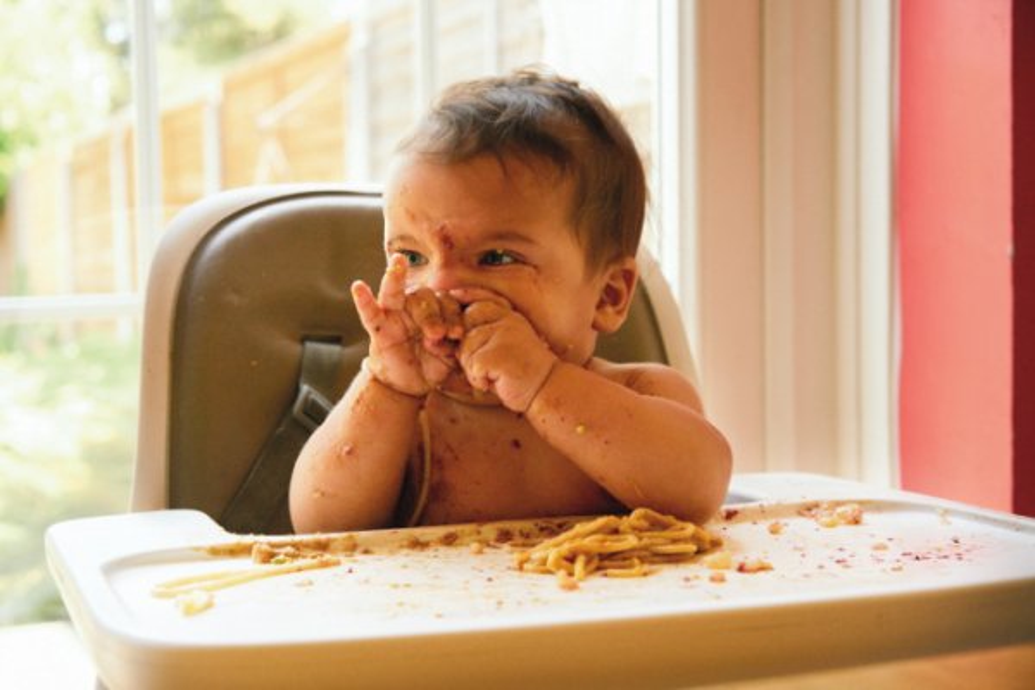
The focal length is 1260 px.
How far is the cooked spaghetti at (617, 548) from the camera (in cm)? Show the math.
Opposite edges: (514, 566), (707, 530)
Real size ≈ 12.2 cm
Size in the image = √((707 - 514)² + (566 - 530)²) = 196 px
Distance = focal length · real size / size in the image = 1260 · 12.2 / 196 = 78.4 cm
